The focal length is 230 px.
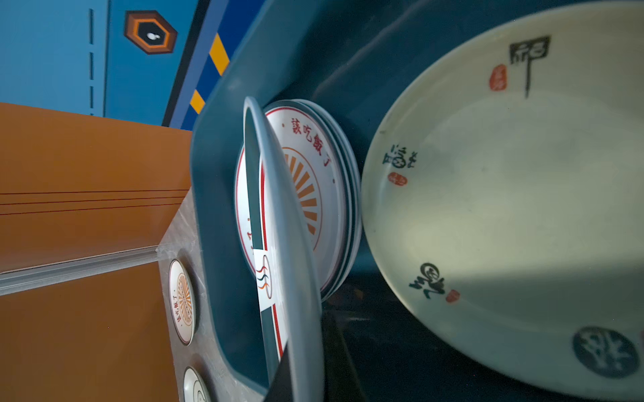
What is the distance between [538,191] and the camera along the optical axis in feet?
0.350

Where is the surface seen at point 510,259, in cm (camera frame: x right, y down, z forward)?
(10.0, 3.1, 11.5)

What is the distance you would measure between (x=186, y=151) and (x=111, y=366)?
0.639 m

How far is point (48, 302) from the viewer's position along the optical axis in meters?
0.601

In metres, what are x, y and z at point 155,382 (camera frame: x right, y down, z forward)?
(-0.455, 0.508, 0.648)

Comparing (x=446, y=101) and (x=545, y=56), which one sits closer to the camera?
(x=545, y=56)

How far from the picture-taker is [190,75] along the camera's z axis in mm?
289

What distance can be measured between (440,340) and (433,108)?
0.134 metres

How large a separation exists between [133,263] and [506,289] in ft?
3.112

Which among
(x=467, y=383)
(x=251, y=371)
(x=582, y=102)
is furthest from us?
(x=251, y=371)

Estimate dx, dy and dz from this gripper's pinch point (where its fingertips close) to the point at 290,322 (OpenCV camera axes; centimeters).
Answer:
(-0.6, -1.3, -2.4)

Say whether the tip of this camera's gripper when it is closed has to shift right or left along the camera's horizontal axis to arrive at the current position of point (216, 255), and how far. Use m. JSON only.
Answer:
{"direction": "left", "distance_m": 0.112}

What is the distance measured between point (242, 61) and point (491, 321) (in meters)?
0.233

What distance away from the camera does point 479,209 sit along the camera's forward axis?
0.123 meters

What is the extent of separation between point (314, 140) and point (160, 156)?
35.0 cm

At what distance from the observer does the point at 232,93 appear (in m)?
0.214

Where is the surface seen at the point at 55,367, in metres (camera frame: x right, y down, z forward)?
(-0.644, 0.406, 0.562)

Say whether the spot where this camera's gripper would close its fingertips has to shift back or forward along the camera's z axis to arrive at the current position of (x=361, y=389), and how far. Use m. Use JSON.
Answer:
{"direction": "back", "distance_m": 0.036}

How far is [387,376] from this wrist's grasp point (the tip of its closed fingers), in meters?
0.084

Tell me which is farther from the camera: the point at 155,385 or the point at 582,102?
the point at 155,385

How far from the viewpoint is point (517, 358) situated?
10.7 cm

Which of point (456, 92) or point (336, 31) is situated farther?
point (336, 31)

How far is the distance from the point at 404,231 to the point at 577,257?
0.075 metres

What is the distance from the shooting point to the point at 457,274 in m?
0.131

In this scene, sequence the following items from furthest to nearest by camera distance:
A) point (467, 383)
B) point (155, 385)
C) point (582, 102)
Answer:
1. point (155, 385)
2. point (467, 383)
3. point (582, 102)

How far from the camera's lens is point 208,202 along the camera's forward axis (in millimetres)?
271

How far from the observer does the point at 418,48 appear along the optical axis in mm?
149
